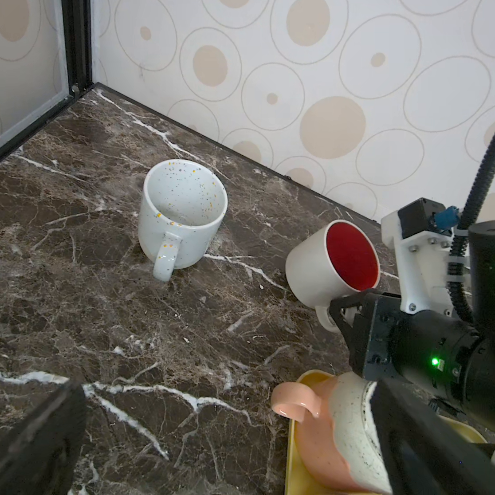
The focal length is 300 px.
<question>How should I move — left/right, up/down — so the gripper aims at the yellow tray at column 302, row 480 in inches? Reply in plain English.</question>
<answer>Correction is 2.8 inches right and 9.1 inches down.</answer>
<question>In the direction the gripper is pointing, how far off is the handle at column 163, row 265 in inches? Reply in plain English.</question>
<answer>Around 6.8 inches forward.</answer>
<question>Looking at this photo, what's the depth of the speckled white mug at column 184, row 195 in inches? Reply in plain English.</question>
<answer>Maybe 14.6 inches.</answer>
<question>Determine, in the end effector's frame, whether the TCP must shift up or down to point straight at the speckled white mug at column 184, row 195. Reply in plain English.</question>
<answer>Move the gripper down.</answer>
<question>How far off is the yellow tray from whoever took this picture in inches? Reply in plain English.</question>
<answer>The yellow tray sits about 10.9 inches away.</answer>
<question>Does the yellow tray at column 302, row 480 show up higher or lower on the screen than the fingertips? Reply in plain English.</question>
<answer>In the photo, the yellow tray at column 302, row 480 appears lower than the fingertips.</answer>
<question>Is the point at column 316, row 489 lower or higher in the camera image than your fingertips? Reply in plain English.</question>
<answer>In the camera image, the point at column 316, row 489 appears lower than the fingertips.</answer>
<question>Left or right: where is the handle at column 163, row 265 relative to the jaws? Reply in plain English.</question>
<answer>The handle at column 163, row 265? left.</answer>
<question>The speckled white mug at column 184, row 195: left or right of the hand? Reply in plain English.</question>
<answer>Looks like left.</answer>
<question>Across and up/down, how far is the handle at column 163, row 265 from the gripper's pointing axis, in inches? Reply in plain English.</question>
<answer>Shift 2.3 inches left and 2.5 inches down.</answer>
